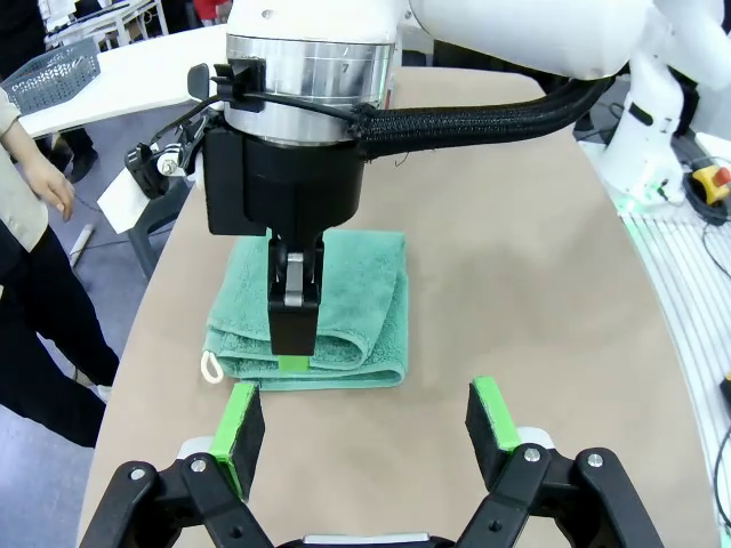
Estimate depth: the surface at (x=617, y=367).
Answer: 356 mm.
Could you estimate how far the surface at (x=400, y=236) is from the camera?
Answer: 439 mm.
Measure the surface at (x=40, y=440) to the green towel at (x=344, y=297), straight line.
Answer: 1547 mm.
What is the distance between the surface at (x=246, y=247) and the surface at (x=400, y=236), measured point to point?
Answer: 170 mm.
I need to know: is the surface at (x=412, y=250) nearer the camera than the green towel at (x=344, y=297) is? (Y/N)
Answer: N.
